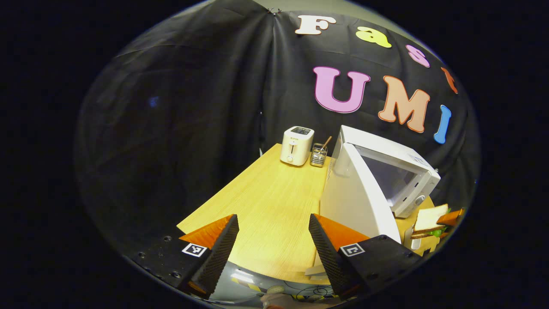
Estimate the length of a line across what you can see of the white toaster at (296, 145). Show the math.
Actual size ≈ 13.0 cm
Edge pixels: (282, 142), (310, 148)
Size in pixels = √((310 − 282)² + (148 − 142)²) = 29 px
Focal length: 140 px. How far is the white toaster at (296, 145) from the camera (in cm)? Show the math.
Distance from the camera = focal length × actual size / size in pixels = 140 × 13.0 / 29 = 62.8 cm
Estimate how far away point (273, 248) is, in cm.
25.8
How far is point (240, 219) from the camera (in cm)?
32.6
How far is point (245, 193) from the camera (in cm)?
42.2
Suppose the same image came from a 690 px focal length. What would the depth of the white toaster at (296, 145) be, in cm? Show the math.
Distance from the camera = focal length × actual size / size in pixels = 690 × 13.0 / 29 = 309.3 cm
